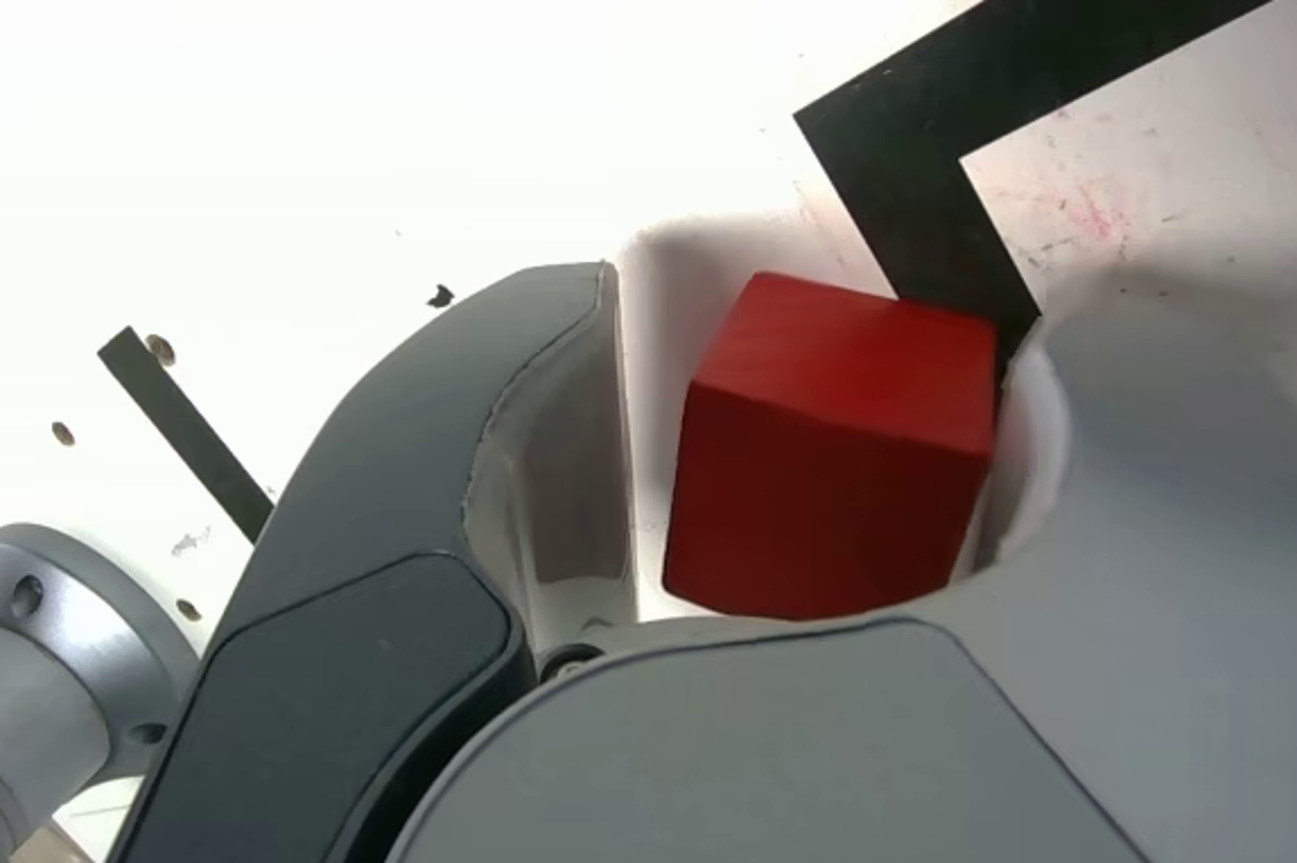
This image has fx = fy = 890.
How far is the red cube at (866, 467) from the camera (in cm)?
11.4
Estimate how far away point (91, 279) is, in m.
0.221
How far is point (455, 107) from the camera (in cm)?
16.0
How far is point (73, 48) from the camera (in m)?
0.188
